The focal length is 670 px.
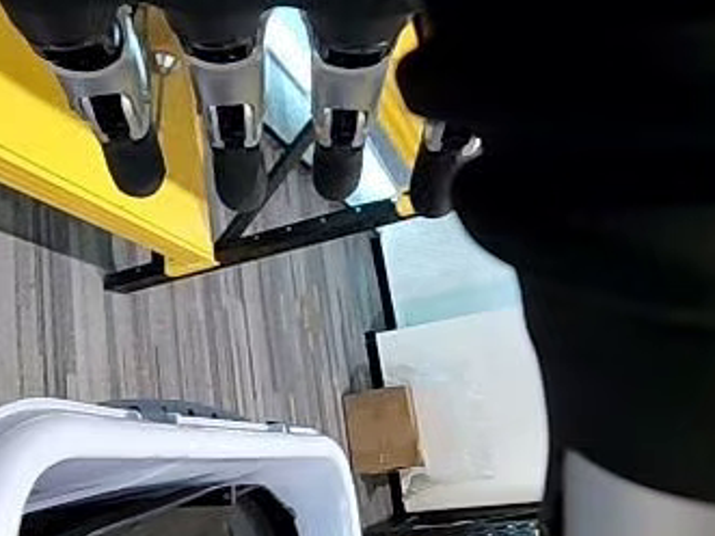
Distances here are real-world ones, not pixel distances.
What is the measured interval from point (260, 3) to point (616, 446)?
6.5 cm

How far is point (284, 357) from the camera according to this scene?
158.6 cm

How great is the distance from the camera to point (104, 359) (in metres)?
0.945

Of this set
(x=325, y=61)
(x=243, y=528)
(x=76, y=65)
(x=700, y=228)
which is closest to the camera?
(x=700, y=228)

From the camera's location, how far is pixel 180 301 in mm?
1185

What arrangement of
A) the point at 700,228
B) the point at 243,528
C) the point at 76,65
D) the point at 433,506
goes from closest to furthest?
the point at 700,228 → the point at 76,65 → the point at 243,528 → the point at 433,506

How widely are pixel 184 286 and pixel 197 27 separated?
1.124 meters

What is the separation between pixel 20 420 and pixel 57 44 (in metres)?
0.148

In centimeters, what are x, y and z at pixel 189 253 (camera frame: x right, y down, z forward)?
(-22.7, -1.9, 90.0)

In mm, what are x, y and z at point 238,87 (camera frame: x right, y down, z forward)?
(-27, -41, 158)

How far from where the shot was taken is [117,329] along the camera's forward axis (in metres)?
0.993

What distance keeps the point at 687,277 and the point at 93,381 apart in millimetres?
948

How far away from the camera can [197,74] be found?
15.6cm

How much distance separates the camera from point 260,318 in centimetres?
150.0

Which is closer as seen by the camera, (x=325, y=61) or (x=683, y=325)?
(x=683, y=325)

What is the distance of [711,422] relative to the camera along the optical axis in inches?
2.53

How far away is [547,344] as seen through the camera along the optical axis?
74 mm

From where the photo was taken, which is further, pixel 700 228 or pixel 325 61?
pixel 325 61

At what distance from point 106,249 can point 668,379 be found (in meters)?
1.038

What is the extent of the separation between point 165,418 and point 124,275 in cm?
73.1

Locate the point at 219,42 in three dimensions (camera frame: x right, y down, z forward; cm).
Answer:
(-2.8, -4.5, 14.1)

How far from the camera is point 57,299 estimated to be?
0.882 m

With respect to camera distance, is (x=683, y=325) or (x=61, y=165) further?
(x=61, y=165)
